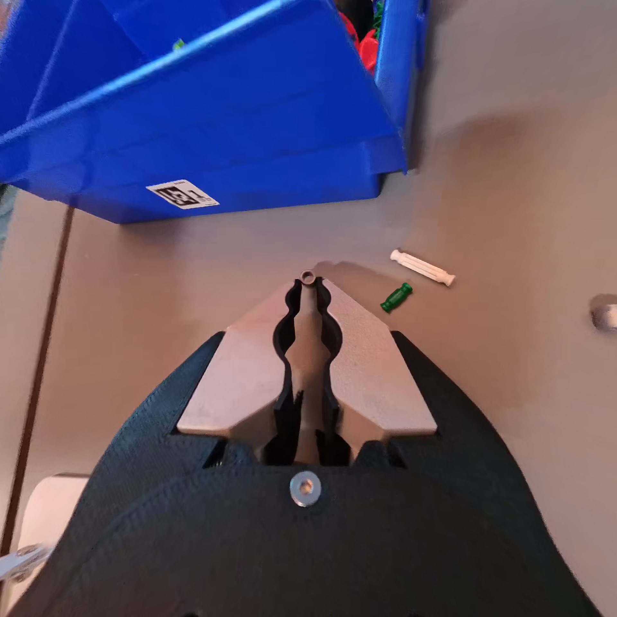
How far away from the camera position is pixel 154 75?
0.089m

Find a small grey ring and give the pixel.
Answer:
(308, 277)

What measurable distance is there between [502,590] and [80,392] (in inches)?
11.92

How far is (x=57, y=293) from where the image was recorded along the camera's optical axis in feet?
0.941

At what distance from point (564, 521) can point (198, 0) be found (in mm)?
417

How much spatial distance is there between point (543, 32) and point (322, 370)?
0.712 feet

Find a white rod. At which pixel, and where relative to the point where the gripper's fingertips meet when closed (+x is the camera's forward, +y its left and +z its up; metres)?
(422,267), offset (-0.020, -0.058, 0.005)

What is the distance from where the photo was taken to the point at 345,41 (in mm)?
71

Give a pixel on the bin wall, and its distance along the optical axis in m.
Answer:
(233, 133), 0.113 m

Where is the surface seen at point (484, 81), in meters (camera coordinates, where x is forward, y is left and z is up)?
(0.146, -0.099, 0.128)

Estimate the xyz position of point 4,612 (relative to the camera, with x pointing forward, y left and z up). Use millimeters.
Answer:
(208, 245, -244)

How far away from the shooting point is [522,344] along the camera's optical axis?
0.371ft

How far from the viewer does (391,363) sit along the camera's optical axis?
8.1 centimetres

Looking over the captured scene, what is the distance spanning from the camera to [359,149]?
11.4 cm

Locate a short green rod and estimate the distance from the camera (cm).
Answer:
(396, 298), 13.3 cm

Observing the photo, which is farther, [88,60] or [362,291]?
[88,60]

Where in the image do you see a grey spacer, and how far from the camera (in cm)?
(604, 312), 10.0 cm

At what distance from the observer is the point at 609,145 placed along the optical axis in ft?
0.381

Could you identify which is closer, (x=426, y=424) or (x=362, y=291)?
(x=426, y=424)

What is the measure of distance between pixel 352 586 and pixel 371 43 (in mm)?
226

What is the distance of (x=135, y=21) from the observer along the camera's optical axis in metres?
0.249

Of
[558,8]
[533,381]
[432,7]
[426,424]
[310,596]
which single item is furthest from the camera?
[432,7]
